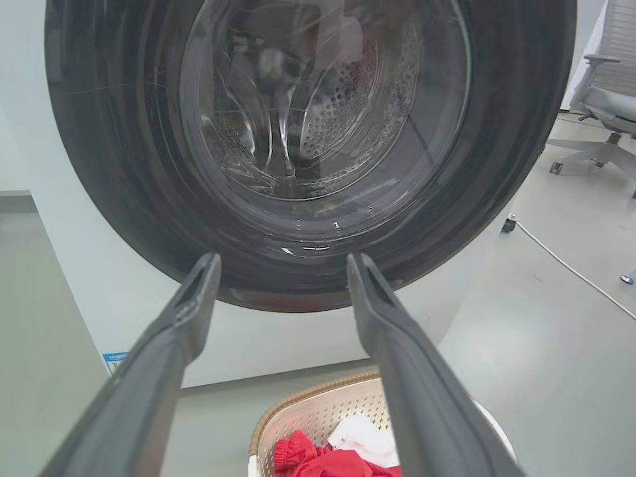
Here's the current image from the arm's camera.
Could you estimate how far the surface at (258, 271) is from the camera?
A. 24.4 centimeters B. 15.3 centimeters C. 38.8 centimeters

C

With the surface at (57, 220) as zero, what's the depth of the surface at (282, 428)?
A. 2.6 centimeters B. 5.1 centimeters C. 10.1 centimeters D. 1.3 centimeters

C

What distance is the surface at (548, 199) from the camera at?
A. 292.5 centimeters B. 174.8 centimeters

B

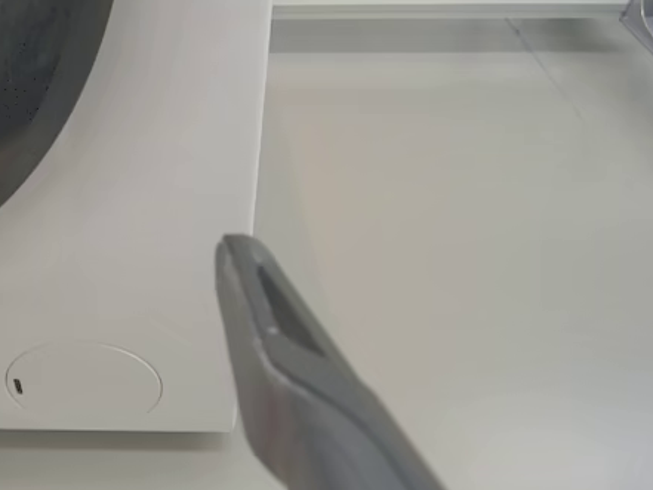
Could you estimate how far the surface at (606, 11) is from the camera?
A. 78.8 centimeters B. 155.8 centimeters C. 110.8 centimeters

C

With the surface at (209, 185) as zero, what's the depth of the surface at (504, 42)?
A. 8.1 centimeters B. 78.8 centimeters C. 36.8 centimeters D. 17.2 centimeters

B

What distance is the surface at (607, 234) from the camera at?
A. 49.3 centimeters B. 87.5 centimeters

B

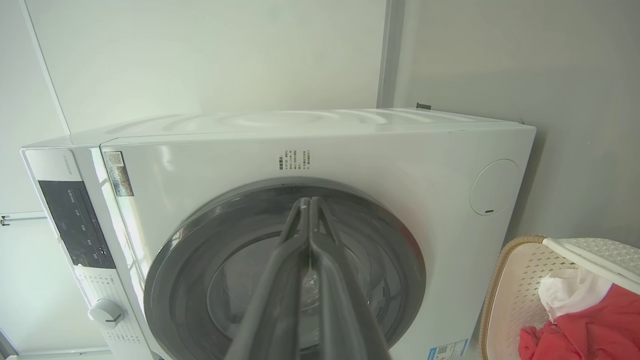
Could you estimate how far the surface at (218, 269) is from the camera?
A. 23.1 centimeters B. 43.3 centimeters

B

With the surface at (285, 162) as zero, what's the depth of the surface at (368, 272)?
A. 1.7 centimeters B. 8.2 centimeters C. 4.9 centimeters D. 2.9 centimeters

B

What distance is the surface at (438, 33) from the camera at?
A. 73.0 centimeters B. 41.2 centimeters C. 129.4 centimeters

A

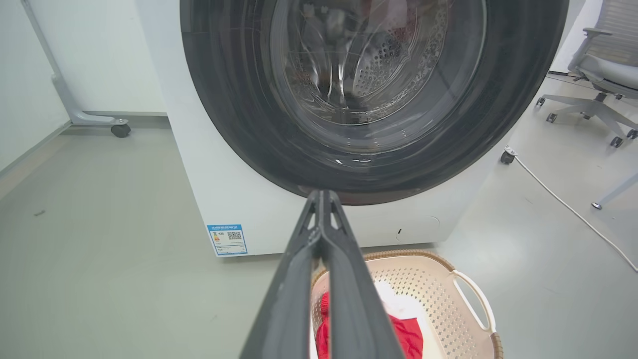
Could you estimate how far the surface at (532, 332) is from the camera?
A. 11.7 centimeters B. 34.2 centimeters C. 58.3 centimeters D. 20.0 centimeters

C

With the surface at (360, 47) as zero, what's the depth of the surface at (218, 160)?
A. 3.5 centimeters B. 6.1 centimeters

B

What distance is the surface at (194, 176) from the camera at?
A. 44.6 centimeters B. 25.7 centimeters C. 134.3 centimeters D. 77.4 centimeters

A

